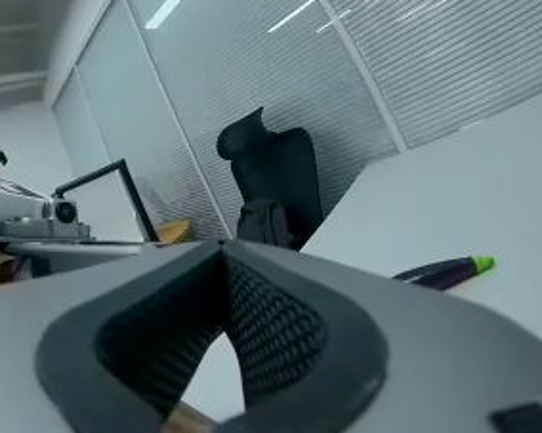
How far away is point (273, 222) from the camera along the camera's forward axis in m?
1.22

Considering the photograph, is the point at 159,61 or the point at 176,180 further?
the point at 176,180

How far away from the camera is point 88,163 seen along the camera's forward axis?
2.69 metres

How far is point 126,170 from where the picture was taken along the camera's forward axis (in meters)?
1.38

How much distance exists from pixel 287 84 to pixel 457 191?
0.86m

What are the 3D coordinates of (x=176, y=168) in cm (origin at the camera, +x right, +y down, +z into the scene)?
(-63.9, -30.1, 189.1)

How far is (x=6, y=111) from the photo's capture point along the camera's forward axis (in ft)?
8.42

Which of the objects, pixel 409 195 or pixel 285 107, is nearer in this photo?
pixel 409 195

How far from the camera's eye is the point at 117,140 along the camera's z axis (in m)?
2.18

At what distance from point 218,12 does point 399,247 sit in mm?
1313

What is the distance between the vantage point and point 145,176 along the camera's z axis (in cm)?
214.2

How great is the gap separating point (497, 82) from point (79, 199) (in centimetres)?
189.4

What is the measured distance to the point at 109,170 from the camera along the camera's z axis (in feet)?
4.42

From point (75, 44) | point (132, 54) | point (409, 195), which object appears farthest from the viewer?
point (75, 44)

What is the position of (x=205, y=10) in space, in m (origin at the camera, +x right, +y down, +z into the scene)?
(-0.328, -1.041, 1.191)

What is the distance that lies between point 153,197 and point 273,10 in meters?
1.70

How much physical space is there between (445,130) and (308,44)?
641 mm

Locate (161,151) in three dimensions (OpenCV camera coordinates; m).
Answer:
(-0.765, -0.422, 1.898)

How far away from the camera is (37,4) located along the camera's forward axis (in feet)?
7.07

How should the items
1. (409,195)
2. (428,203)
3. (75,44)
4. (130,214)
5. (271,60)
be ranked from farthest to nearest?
(75,44)
(130,214)
(271,60)
(409,195)
(428,203)

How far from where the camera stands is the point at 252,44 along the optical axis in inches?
46.09

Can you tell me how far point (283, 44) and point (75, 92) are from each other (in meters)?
2.40

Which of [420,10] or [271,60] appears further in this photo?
[271,60]
